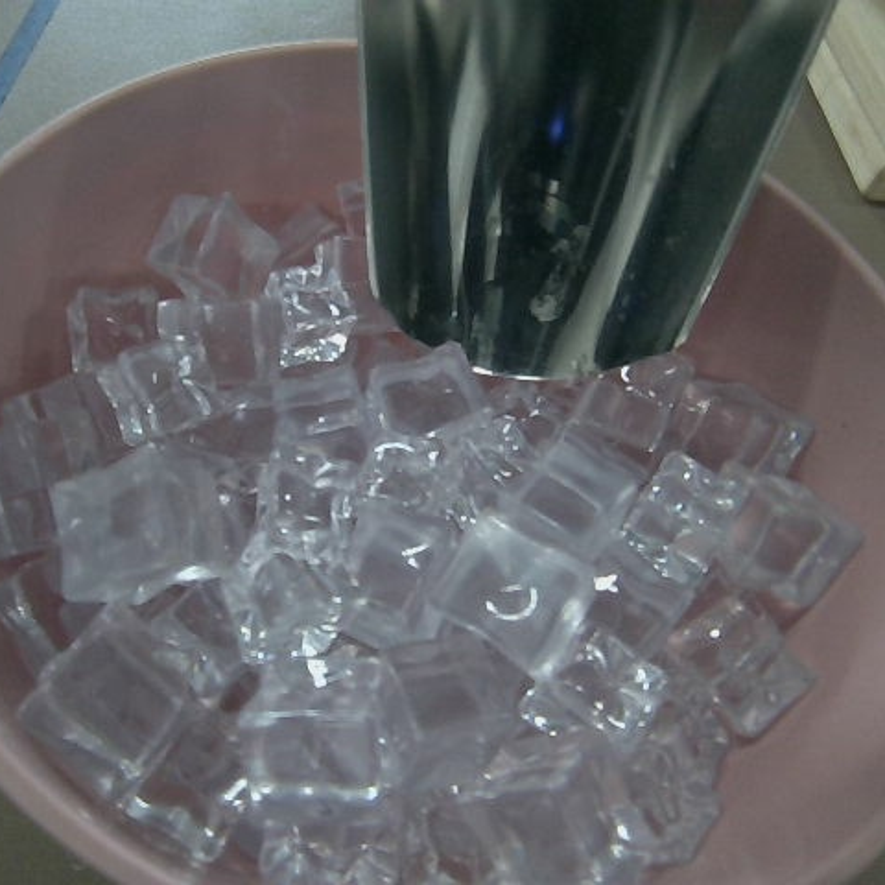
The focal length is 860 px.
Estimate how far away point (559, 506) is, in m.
0.18
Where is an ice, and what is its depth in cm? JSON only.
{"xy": [207, 247], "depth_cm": 21.1}
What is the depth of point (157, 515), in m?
0.16
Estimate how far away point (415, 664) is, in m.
0.16
